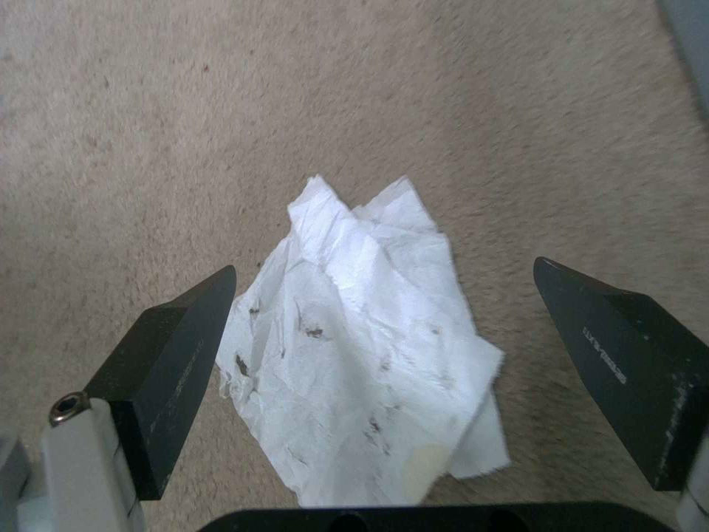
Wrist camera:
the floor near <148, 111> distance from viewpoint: 0.25 metres
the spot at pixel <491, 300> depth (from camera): 0.17 metres
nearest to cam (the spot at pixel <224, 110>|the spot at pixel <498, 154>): The spot at pixel <498, 154>
